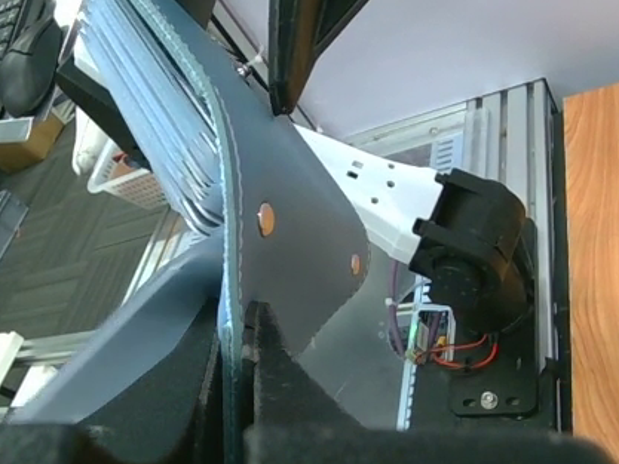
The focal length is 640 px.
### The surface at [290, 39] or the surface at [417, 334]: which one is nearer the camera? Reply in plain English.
The surface at [290, 39] is nearer.

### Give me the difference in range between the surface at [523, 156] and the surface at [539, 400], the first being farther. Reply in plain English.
About 7.1 inches.

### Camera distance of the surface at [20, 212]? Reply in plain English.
The camera is 141.4 inches from the surface at [20, 212].

